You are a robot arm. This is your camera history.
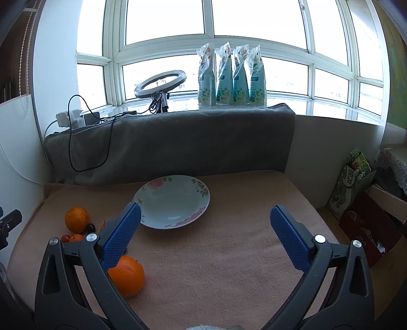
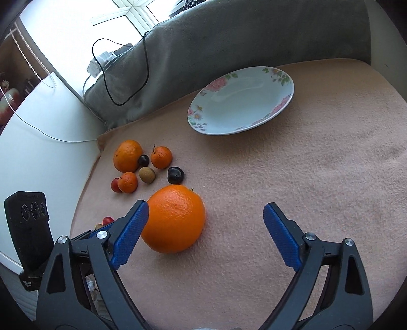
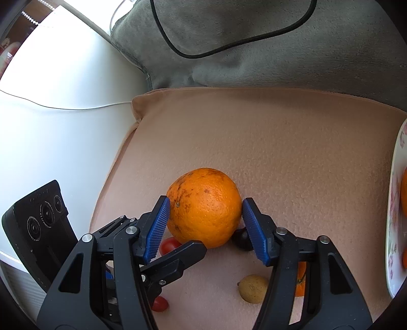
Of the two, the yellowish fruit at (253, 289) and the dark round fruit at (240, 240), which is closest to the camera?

The yellowish fruit

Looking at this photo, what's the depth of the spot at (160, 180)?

Around 8.5 inches

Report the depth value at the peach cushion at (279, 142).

Around 5.6 inches

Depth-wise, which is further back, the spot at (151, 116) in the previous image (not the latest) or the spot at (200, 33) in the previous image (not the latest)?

The spot at (151, 116) in the previous image (not the latest)

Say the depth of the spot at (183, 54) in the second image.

Around 9.9 inches

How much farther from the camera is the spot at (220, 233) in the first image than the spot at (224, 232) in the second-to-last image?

5.1 inches

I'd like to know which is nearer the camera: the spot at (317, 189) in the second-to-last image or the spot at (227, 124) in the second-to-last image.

The spot at (317, 189) in the second-to-last image

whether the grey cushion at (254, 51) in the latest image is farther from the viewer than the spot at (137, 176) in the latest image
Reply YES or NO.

NO

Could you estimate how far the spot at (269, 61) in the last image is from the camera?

Around 4.8 inches

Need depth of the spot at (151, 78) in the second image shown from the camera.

Around 12.2 inches

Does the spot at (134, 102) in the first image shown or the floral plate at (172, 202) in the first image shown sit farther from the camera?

The spot at (134, 102) in the first image shown

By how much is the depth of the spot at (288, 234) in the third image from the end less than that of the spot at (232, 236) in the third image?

1.9 inches

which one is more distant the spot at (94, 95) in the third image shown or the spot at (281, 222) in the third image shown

The spot at (94, 95) in the third image shown

